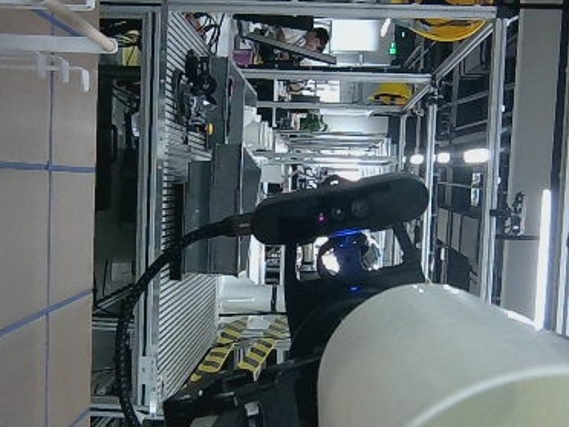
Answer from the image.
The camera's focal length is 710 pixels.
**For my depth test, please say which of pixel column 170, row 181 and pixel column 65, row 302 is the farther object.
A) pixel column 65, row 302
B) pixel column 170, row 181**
B)

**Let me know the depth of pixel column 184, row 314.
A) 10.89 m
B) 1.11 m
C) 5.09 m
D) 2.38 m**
D)

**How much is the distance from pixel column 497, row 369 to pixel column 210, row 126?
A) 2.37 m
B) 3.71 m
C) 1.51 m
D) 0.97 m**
A)

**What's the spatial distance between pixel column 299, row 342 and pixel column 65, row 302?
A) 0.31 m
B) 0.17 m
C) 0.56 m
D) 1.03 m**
D)

